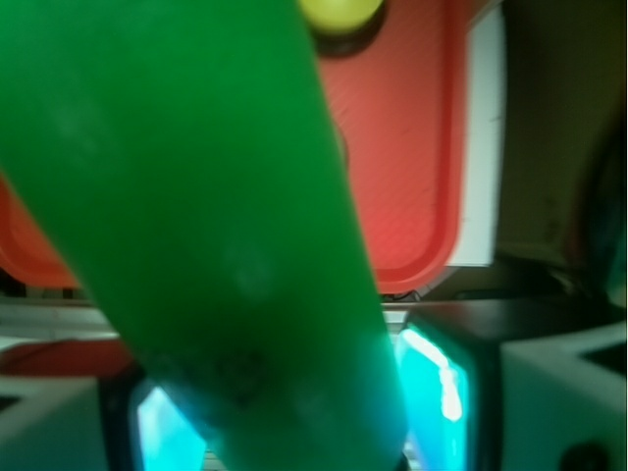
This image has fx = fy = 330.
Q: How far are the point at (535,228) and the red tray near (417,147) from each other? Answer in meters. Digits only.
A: 0.125
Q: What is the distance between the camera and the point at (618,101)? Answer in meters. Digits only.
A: 0.247
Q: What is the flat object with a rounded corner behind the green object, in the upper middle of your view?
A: It is a red tray with a raised rim.
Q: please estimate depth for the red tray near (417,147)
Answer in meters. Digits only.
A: 0.260
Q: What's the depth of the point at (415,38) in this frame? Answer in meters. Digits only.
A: 0.252
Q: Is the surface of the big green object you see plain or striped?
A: Plain
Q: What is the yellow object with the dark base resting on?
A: The yellow object is on the red tray.
